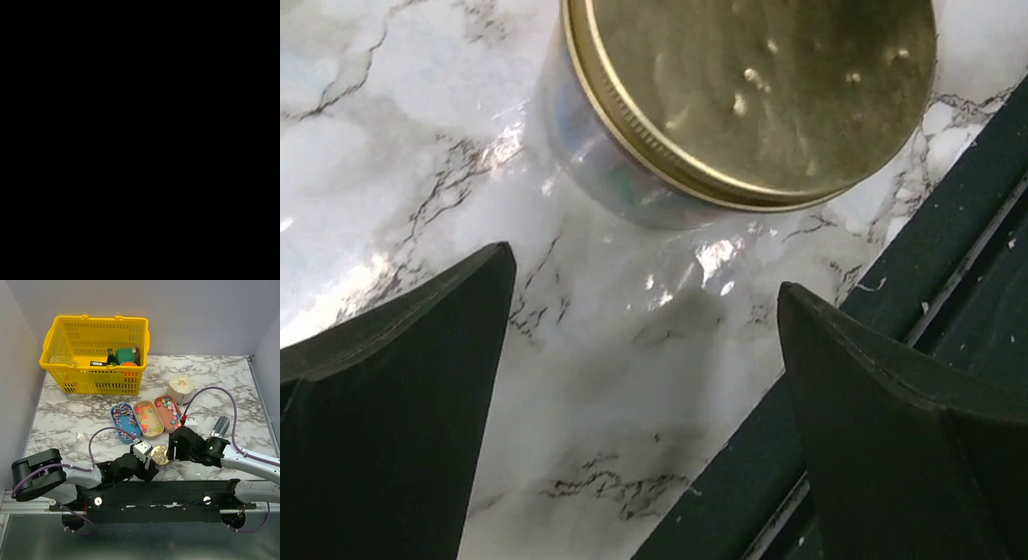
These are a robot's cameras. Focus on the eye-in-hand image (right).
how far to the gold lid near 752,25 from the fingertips about 75 mm
